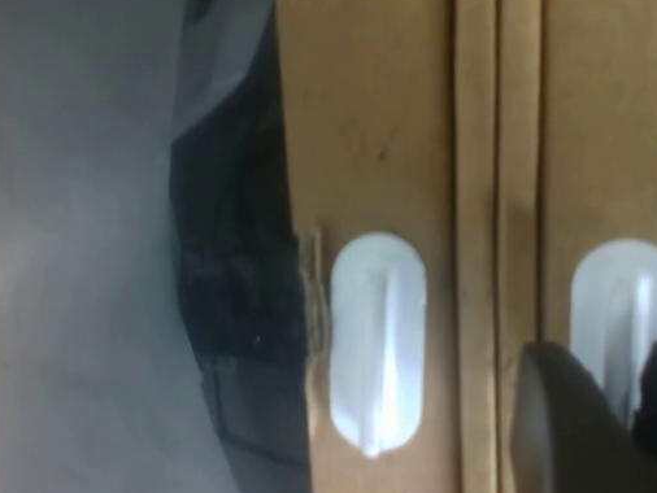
Next: depth of the spot at [626, 289] minus depth of the spot at [564, 404]. (Unit: cm) Reply in plain English.
Along the optical axis, the spot at [626, 289] is offset behind the spot at [564, 404] by 2.5 centimeters.
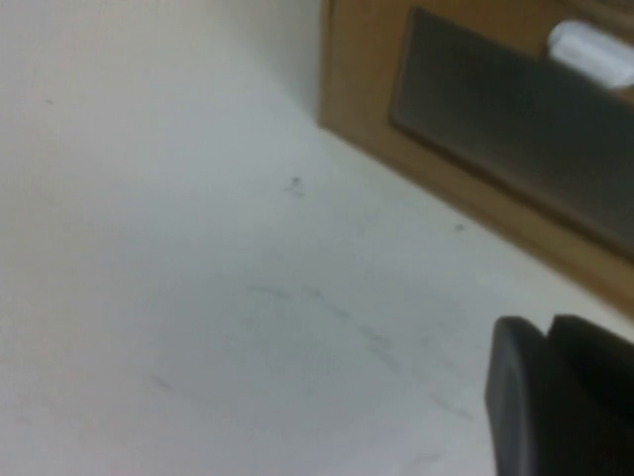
Next: depth of the spot at [215, 113] minus depth of the spot at [61, 412]. (Unit: cm) Reply in plain English.
Along the optical axis, the spot at [215, 113] is offset behind the spot at [61, 412] by 12.9 centimeters.
